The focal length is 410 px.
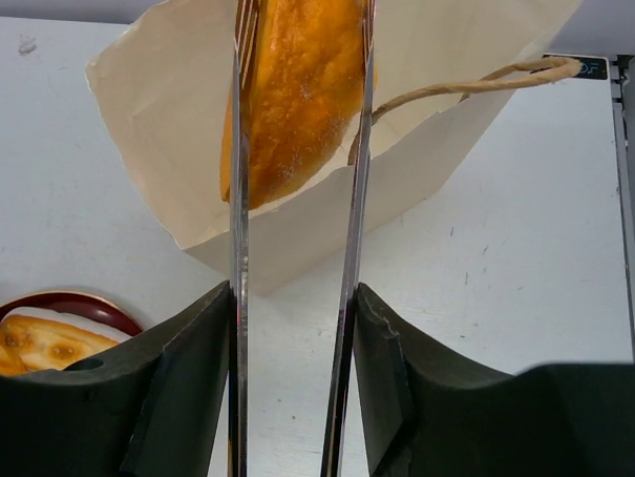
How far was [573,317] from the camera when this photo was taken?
19.02 inches

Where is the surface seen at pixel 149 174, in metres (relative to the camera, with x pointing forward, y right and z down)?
(0.221, -0.091, -0.034)

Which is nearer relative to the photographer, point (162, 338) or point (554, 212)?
point (162, 338)

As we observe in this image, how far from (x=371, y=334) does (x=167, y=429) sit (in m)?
0.052

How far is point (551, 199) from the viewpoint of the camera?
0.522m

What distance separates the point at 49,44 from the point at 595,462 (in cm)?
77.3

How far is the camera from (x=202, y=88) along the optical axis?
0.274 m

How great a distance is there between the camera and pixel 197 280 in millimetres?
504

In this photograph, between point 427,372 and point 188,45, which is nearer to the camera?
point 427,372

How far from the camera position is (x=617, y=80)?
22.69 inches

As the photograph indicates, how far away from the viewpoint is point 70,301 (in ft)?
1.589

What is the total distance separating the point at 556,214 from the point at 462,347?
0.683ft

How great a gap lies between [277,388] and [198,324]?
1.297ft

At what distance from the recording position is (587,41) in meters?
0.566

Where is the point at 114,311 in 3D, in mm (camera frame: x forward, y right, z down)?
(474, -237, 85)

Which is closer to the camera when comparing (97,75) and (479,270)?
(97,75)

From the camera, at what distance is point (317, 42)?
0.494 feet

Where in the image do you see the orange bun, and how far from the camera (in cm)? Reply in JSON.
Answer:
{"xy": [290, 92], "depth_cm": 15.5}
